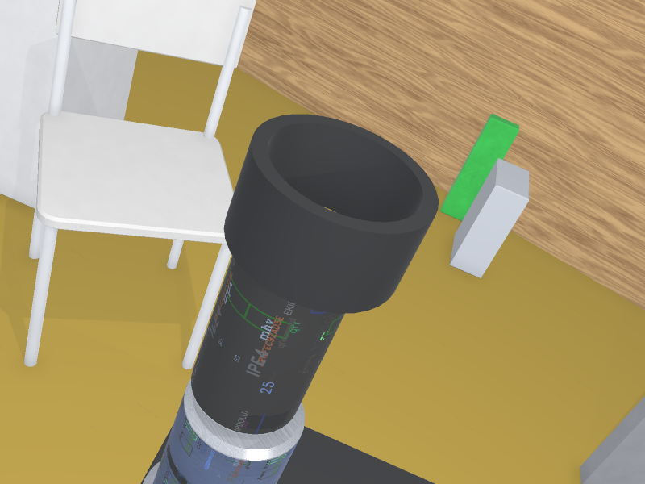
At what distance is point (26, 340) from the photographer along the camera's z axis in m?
1.806

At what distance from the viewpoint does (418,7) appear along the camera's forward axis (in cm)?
283.5

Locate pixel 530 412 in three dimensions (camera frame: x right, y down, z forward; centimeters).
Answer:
(62.5, 51.2, 222.0)

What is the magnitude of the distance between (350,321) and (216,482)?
184.7 centimetres

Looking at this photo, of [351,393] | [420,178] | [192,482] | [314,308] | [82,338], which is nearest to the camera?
[314,308]

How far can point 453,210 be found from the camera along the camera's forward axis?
2.936 metres

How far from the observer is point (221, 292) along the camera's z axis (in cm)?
38.9

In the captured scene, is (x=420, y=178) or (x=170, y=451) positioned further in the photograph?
(x=170, y=451)

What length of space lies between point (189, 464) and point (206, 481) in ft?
0.047

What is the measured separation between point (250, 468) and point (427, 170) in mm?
2757

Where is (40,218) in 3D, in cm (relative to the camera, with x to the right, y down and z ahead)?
(-57.0, -4.8, 149.6)

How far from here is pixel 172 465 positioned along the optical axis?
0.443 m

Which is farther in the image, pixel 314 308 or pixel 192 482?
pixel 192 482

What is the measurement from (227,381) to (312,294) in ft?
0.318

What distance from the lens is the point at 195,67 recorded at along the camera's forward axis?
10.526ft

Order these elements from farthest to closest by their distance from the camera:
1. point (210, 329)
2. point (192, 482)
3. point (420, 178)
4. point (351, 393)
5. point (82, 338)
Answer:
1. point (351, 393)
2. point (82, 338)
3. point (192, 482)
4. point (210, 329)
5. point (420, 178)

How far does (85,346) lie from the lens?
1.854m

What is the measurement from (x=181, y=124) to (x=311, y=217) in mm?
2597

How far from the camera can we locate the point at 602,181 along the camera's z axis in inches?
109.27

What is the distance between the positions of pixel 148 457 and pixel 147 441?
0.043 meters

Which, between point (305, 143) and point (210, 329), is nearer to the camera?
point (305, 143)

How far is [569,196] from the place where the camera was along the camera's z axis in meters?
2.857

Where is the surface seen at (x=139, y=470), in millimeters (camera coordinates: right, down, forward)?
(-406, 507, 1640)
